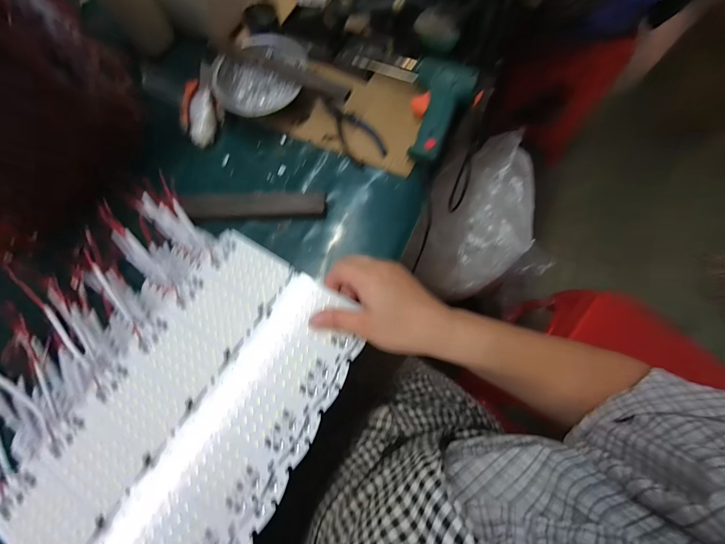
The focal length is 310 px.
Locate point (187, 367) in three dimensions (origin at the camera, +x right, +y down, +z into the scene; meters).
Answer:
(-0.159, 0.087, 0.283)

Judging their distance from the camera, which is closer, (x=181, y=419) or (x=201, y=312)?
(x=181, y=419)

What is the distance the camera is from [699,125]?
142.8 centimetres

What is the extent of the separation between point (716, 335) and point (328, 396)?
4.872 feet

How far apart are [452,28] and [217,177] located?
1.162ft

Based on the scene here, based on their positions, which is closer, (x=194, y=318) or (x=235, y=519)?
(x=235, y=519)

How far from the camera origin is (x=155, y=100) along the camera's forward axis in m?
0.415

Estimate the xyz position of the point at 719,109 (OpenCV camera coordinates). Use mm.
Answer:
(1537, -703, 1343)

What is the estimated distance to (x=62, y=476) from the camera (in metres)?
0.256

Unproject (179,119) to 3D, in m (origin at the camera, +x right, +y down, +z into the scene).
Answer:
(-0.257, -0.215, 0.438)

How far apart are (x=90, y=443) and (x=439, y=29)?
566 millimetres

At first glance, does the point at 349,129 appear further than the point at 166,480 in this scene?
Yes

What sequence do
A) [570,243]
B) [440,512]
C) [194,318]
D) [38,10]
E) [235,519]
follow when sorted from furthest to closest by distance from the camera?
1. [570,243]
2. [38,10]
3. [194,318]
4. [235,519]
5. [440,512]

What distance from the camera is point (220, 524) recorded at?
244mm

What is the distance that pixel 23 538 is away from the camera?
0.240m

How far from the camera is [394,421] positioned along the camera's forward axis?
38.2cm

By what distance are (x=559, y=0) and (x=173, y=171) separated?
3.307 feet

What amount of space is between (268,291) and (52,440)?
8.44 inches

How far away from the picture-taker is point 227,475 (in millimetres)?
254

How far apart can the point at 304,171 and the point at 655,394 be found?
422 millimetres

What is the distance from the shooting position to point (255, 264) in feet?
1.058

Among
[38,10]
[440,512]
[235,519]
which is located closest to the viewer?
[440,512]

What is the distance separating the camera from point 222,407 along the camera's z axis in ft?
0.889
